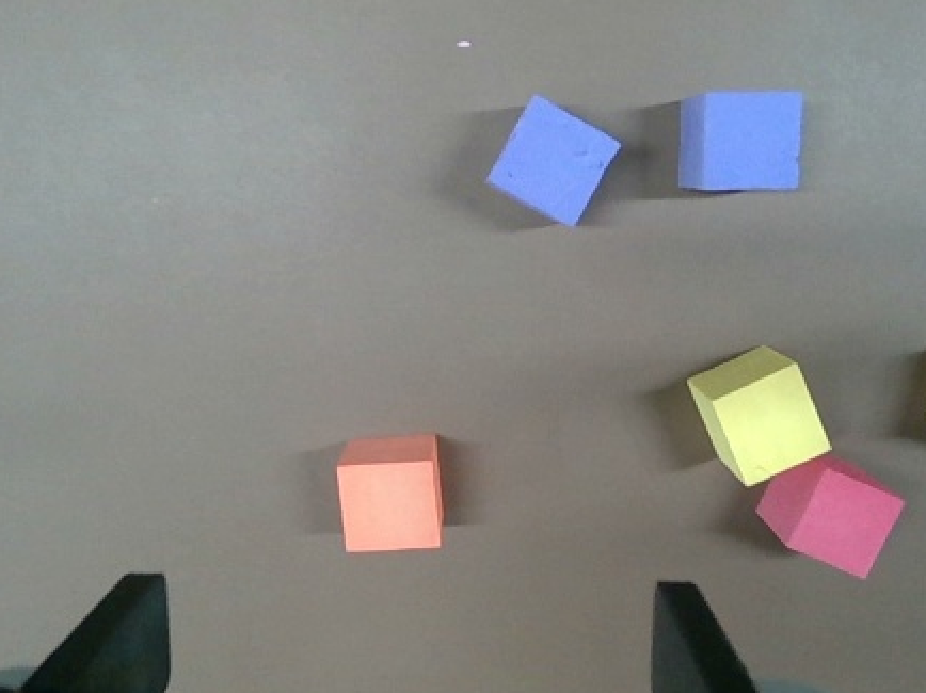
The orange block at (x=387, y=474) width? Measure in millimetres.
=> Best guess: 66 millimetres.
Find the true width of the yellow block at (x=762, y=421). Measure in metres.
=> It's about 0.066 metres across.
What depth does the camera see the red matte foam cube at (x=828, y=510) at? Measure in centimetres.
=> 53.7 centimetres from the camera.
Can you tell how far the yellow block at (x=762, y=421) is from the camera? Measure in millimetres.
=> 528 millimetres or so.
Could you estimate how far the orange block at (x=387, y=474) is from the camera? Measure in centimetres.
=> It's about 53.3 centimetres away.
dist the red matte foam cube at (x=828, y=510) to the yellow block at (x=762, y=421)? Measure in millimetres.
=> 77 millimetres or so.
